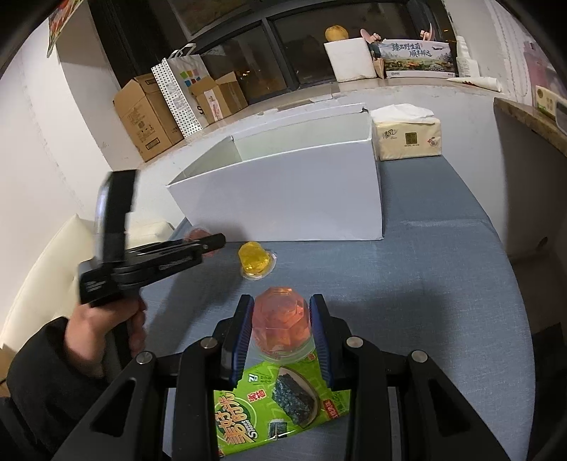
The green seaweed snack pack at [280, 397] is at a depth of 5.4 inches.
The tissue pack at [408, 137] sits 12.1 inches from the camera.
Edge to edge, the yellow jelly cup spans 1.8 inches.
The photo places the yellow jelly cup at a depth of 10.3 inches.
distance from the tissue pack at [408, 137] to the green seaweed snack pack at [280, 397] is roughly 16.7 inches
